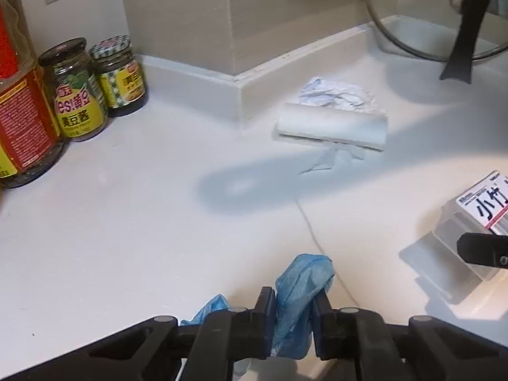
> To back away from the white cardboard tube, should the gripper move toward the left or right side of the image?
left
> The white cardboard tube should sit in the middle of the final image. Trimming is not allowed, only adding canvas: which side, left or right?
right
